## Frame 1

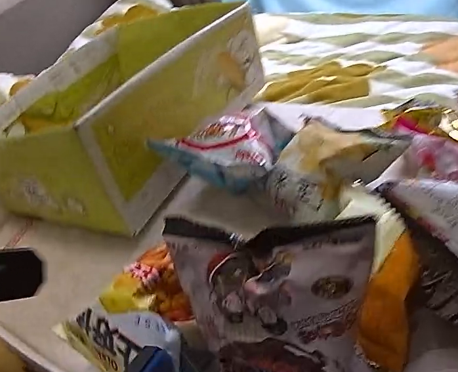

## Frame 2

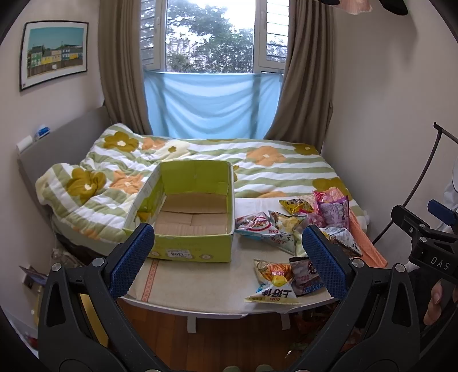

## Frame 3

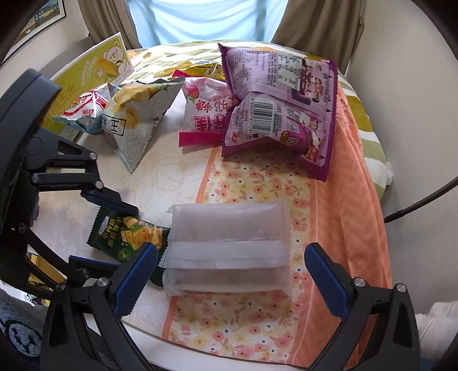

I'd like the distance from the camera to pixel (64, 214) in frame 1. The camera is 36.6 cm from pixel (64, 214) in frame 1.
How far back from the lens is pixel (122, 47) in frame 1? 57.0 cm, roughly.
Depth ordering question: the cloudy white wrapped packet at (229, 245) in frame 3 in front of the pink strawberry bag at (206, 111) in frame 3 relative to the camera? Yes.
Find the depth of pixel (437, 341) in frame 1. Roughly 17.9 cm from the viewpoint.
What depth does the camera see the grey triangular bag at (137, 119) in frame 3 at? The camera is 15.8 cm from the grey triangular bag at (137, 119) in frame 3.
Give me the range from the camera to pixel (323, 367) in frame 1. Looks like 15.4 cm.
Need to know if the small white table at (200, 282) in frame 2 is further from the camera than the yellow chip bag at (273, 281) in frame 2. Yes.
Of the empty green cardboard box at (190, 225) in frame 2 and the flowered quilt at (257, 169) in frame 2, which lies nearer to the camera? The empty green cardboard box is closer.
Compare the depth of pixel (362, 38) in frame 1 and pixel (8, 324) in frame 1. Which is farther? Pixel (362, 38) in frame 1 is more distant.
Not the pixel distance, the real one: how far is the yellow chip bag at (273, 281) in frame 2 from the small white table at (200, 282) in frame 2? Just about 15.7 cm.
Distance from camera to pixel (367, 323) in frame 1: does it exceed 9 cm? Yes.
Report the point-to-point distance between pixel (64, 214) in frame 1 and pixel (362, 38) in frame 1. About 95.3 cm, straight-line.
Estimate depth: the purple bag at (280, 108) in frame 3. Its depth is about 12.3 cm.
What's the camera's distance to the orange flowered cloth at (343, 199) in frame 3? About 11.2 cm.
